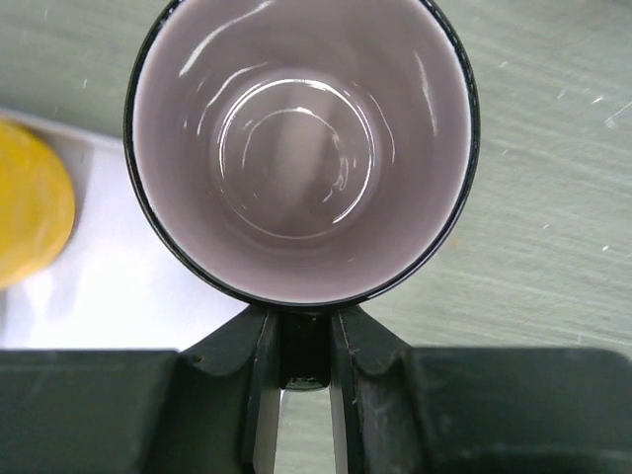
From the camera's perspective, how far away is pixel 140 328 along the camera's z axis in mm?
217

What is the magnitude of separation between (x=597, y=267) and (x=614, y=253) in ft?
0.05

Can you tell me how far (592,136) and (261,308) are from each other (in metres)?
0.26

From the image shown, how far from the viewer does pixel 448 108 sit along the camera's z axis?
0.11 m

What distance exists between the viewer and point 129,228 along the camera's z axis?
211mm

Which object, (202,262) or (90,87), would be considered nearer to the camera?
(202,262)

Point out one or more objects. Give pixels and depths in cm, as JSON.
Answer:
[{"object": "mauve cup", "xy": [301, 148], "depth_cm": 14.3}]

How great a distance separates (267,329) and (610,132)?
0.894ft

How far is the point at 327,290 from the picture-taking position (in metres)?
0.10

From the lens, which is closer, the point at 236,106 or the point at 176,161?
the point at 176,161

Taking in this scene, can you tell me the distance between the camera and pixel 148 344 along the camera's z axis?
219 mm

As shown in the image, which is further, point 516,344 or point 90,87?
point 516,344

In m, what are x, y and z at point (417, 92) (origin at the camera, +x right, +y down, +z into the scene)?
(0.031, -0.044, 0.114)

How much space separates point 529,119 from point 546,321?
5.16 inches

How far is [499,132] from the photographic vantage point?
0.24 metres

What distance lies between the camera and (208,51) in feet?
0.36

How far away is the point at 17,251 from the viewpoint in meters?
0.16

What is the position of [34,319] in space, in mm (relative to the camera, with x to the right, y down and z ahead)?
(-150, 42, 209)
